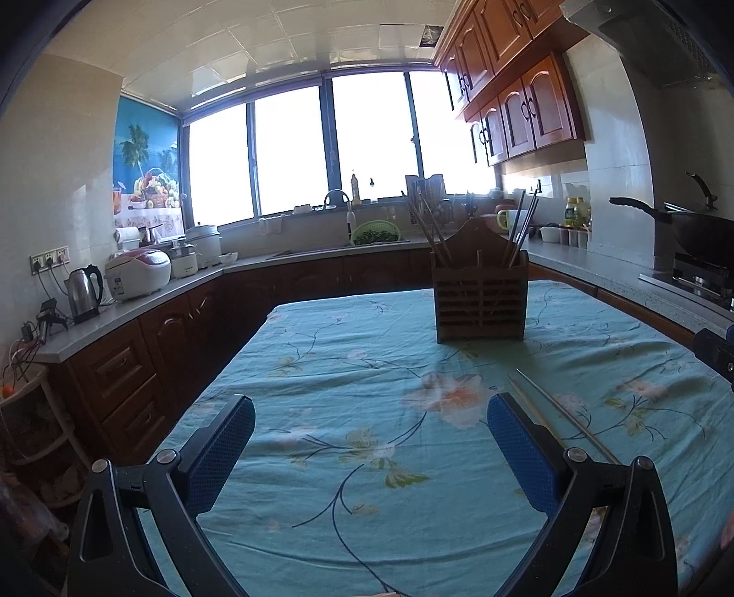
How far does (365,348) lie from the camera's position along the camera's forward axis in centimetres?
43.3

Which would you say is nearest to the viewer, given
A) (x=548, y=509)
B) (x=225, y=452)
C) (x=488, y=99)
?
(x=548, y=509)

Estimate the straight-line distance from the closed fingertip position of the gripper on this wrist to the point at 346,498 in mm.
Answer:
118

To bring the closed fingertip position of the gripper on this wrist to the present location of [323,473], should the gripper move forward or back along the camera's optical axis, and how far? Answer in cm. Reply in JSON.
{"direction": "forward", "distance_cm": 7.7}

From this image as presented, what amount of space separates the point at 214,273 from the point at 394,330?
1245mm

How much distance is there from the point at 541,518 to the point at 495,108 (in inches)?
73.02

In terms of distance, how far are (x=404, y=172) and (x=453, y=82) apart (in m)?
0.84

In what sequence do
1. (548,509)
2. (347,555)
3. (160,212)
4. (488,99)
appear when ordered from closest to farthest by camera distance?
(548,509) → (347,555) → (488,99) → (160,212)

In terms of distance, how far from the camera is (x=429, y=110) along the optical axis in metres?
1.78

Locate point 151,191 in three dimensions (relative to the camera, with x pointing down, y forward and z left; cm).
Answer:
(-90.6, 145.7, 162.3)

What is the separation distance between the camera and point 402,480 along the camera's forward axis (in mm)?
194

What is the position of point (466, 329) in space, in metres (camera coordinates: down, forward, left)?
(0.023, 0.413, -0.145)

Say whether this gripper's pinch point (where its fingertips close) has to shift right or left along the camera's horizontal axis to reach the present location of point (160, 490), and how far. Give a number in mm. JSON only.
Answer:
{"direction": "left", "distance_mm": 52}

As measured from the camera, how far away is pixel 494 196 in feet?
6.14

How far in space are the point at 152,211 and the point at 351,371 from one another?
6.922 ft

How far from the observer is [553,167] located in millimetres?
1233

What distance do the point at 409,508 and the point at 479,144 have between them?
6.799 ft

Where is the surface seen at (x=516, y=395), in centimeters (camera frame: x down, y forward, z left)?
(8.9, 27.2, -15.9)

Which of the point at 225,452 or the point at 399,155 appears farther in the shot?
the point at 399,155

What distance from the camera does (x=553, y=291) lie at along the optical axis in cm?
59.3

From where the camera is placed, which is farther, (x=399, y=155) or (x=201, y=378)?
(x=399, y=155)

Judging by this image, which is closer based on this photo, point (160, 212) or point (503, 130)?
point (503, 130)

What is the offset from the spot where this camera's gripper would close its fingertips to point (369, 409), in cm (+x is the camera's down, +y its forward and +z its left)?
(6.6, 15.9, 0.1)

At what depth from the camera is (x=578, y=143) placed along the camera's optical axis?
2.455 feet

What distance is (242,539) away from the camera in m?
0.14

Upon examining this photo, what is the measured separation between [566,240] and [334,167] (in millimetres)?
1656

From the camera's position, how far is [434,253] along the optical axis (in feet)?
1.29
